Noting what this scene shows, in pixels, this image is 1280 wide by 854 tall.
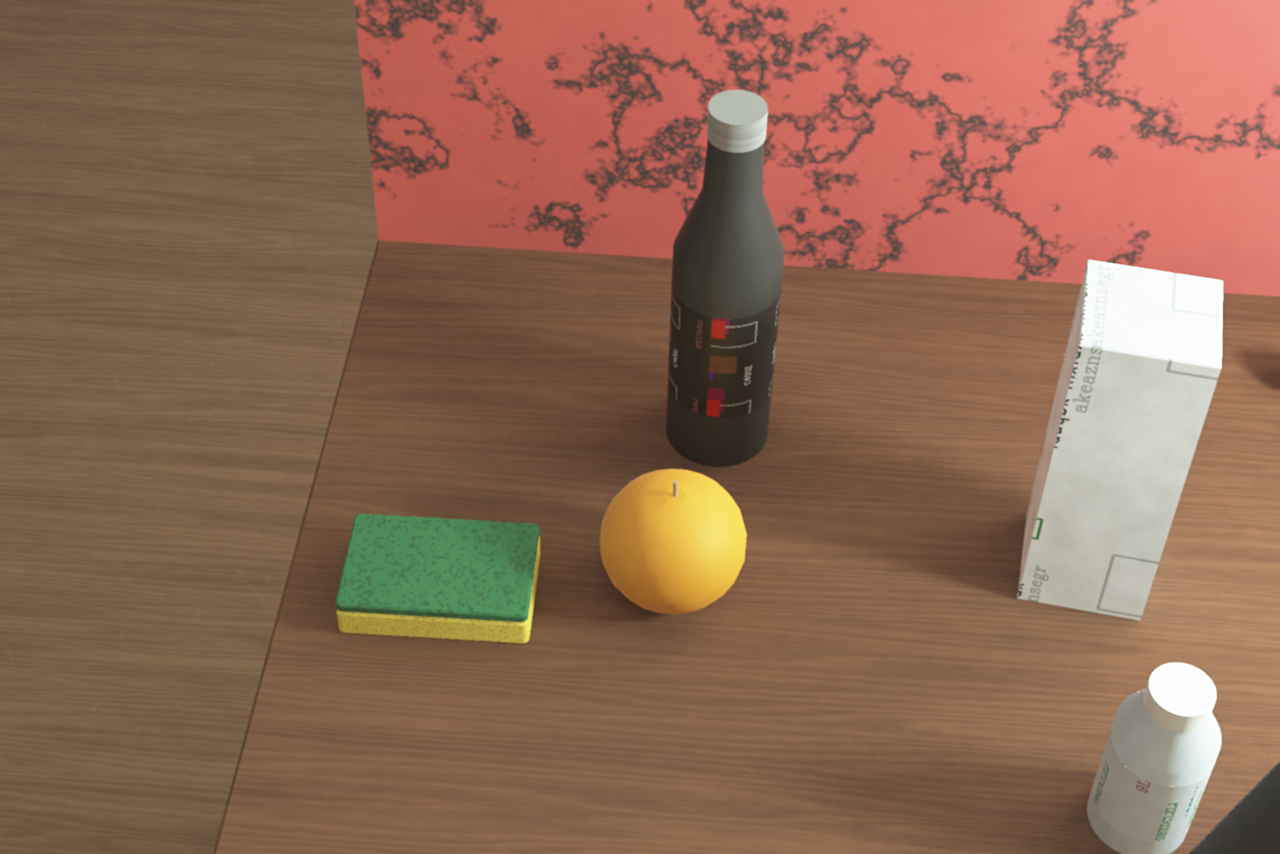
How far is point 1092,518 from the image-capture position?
3.228 ft

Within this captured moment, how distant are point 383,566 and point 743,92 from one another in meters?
0.31

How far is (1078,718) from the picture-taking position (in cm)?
98.4

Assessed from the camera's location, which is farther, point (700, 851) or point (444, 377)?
point (444, 377)

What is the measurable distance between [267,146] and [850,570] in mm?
1636

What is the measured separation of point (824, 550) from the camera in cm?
106.2

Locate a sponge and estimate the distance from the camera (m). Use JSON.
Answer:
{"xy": [439, 578], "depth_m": 1.011}

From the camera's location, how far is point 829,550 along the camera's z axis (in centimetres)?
106.2

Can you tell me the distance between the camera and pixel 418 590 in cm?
100.5

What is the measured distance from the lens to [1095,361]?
91.1cm

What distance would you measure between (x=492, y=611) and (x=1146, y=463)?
0.34m

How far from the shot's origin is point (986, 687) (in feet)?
3.27

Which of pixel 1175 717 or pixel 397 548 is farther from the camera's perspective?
pixel 397 548

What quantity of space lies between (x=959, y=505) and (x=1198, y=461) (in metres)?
0.15

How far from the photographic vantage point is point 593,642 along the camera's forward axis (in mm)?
1013

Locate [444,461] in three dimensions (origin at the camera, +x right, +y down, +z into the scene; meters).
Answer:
(-0.113, 0.020, 1.105)

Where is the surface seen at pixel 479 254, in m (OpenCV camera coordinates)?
(-0.104, -0.111, 1.235)
